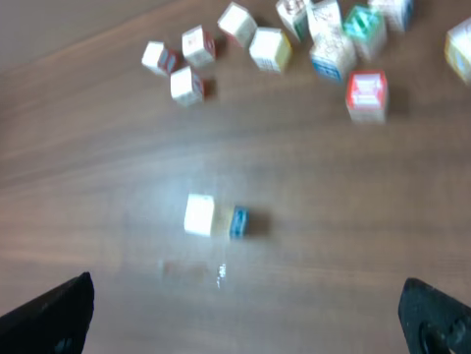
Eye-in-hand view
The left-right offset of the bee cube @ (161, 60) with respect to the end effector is 116mm to the left.
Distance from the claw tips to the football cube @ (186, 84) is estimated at 335mm.
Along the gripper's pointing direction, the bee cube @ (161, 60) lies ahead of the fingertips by 378mm.
